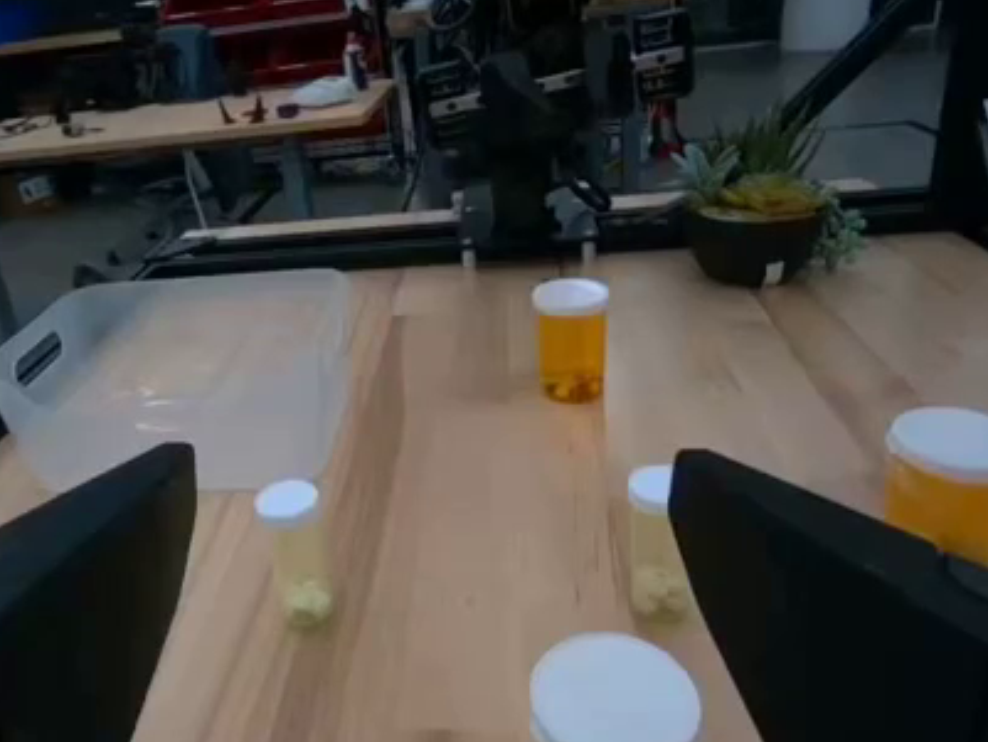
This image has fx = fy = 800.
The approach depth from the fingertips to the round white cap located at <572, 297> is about 14 in.
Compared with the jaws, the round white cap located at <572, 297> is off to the right.
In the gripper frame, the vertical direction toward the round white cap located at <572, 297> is down.
